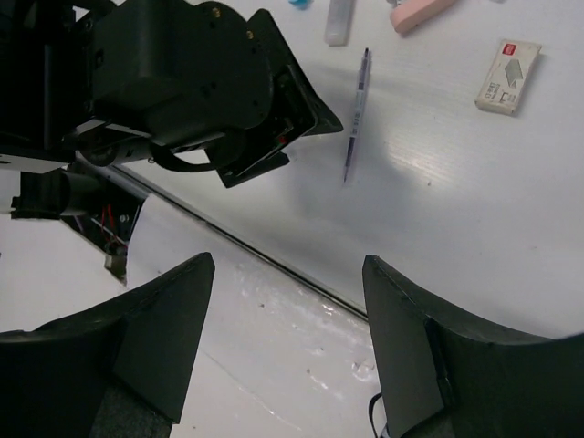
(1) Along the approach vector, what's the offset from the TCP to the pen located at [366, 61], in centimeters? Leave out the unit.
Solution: 27.3
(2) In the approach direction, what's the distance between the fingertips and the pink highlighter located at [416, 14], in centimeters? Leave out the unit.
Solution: 26.8
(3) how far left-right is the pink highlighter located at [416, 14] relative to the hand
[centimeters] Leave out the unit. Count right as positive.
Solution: 11.0
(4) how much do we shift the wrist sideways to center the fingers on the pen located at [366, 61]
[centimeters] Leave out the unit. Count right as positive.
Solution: 7.1
